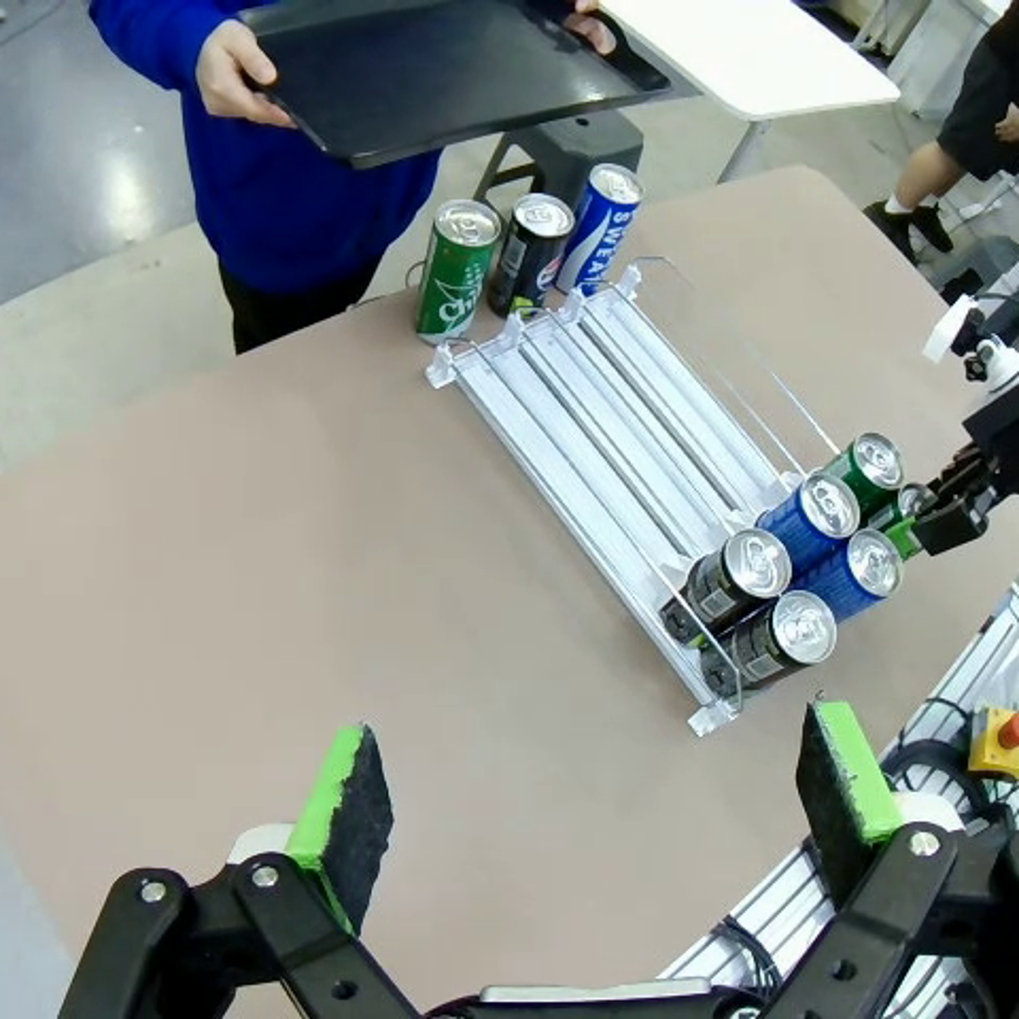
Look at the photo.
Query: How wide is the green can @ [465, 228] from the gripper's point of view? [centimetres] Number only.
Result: 5.0
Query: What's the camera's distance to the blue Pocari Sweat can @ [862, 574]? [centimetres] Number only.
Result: 51.0
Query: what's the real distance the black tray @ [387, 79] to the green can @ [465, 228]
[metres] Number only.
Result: 0.174
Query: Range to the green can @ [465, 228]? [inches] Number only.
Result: 22.1
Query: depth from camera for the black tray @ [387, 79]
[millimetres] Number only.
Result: 581
